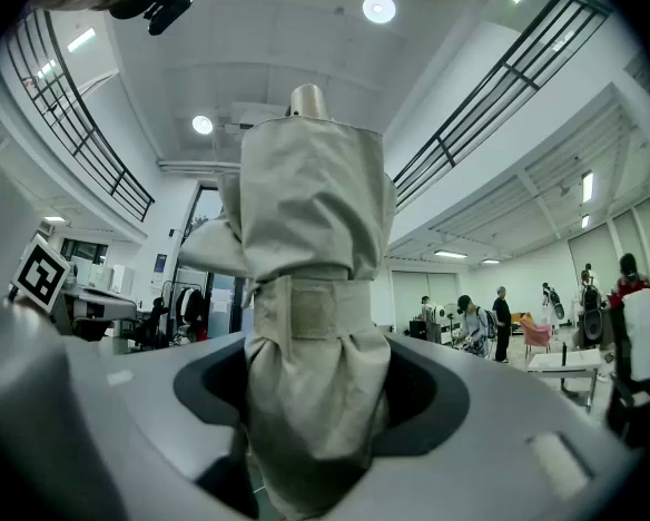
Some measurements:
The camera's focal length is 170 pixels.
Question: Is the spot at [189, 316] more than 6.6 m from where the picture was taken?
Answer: no

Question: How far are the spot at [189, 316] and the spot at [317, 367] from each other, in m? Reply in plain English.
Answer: The direct distance between the spot at [189, 316] and the spot at [317, 367] works out to 3.89 m.

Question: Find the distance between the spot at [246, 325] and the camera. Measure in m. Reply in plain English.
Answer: Along the camera's viewing axis, the spot at [246, 325] is 3.68 m out.

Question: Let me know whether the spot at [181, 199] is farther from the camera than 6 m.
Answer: no

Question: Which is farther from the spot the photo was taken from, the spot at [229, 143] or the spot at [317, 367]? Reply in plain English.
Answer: Of the pair the spot at [229, 143] and the spot at [317, 367], the one farther out is the spot at [229, 143].

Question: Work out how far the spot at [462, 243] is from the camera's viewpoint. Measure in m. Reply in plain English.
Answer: In camera coordinates, the spot at [462, 243] has a depth of 3.31 m.

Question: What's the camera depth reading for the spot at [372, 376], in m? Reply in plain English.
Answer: The spot at [372, 376] is at a depth of 0.08 m.

